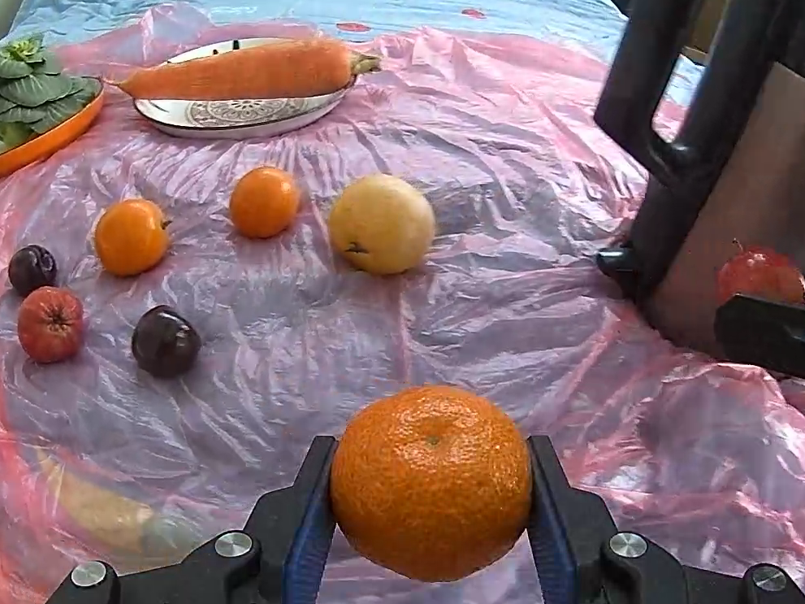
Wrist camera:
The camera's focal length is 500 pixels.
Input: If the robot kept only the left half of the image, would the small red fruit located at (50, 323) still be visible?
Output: yes
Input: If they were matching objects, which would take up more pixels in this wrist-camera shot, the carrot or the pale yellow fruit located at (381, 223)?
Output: the pale yellow fruit
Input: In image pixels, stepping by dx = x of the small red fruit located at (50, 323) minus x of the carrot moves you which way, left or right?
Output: left
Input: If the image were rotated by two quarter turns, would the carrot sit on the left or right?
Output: right
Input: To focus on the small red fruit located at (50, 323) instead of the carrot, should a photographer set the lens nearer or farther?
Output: nearer
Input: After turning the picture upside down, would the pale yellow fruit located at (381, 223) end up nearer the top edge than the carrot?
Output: yes
